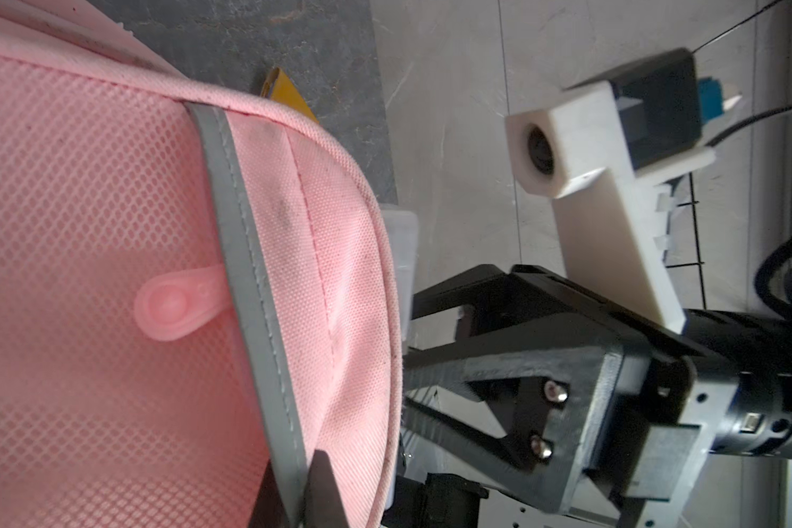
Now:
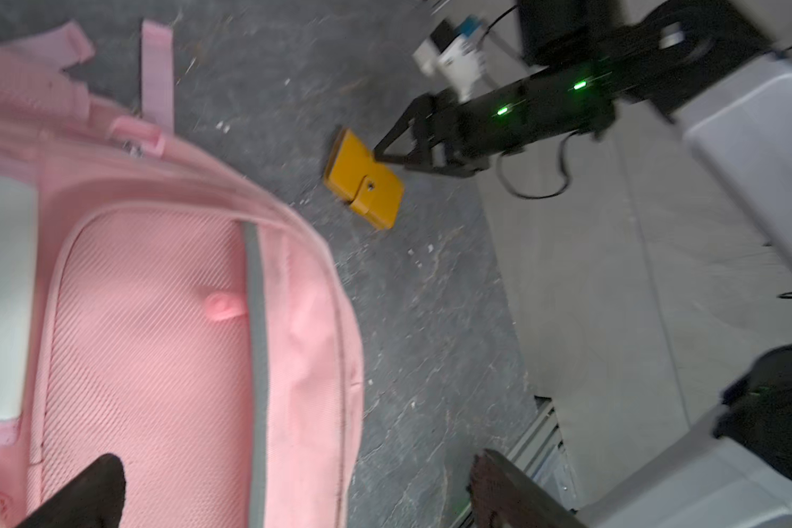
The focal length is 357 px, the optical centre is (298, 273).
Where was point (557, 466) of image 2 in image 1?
hidden
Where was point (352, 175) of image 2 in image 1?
hidden
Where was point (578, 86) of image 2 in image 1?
moved
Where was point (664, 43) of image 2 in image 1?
moved
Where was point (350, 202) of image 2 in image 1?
hidden
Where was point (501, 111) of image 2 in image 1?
moved
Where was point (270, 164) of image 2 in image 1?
hidden
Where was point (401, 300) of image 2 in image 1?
hidden
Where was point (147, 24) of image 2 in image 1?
out of view
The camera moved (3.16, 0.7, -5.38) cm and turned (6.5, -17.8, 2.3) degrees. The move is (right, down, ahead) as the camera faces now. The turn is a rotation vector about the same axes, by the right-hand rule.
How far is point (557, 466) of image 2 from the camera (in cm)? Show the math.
Same point in image 1: hidden, so can't triangulate
Estimated depth ≈ 63.3 cm
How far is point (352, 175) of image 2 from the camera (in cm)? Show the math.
Same point in image 1: hidden, so can't triangulate
Estimated depth ≈ 42.0 cm
